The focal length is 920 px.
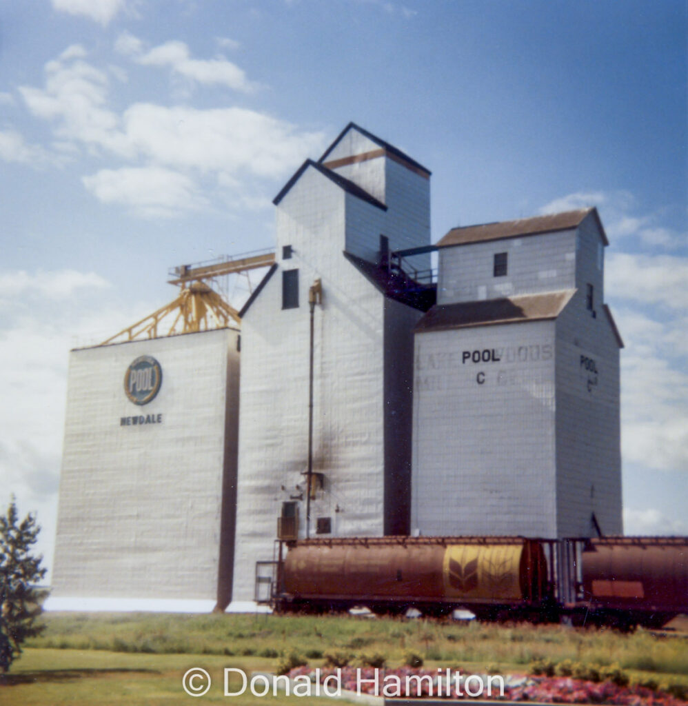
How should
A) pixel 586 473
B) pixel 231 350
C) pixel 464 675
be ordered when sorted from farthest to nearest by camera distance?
pixel 231 350
pixel 586 473
pixel 464 675

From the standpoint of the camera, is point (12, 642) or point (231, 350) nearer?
point (12, 642)

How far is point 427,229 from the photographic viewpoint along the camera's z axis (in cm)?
5656

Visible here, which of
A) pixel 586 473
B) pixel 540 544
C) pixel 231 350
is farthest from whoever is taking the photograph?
pixel 231 350

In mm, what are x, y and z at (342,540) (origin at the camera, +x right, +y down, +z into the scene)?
(-44, 8068, 39344)

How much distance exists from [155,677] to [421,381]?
25638 mm

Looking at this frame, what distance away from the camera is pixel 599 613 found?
3344cm

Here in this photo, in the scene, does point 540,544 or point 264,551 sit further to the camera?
point 264,551

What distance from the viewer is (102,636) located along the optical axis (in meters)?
34.4

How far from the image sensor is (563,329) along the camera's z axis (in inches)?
1686

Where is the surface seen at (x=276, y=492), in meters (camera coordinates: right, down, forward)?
(-3.54, 7.36, 48.31)

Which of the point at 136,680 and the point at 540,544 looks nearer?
the point at 136,680

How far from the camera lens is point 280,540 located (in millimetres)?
42375

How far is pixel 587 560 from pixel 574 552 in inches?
71.5

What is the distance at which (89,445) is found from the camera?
5703 cm

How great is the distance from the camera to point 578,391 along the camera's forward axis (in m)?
43.8

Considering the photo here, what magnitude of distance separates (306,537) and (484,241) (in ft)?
57.7

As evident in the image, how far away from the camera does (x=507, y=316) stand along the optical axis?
43562mm

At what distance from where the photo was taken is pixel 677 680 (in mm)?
18766

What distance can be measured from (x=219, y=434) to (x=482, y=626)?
2371cm

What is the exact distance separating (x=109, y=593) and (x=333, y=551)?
804 inches

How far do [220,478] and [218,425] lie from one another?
3.01 m

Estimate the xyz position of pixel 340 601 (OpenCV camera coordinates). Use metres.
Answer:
(-0.16, 10.38, 38.25)
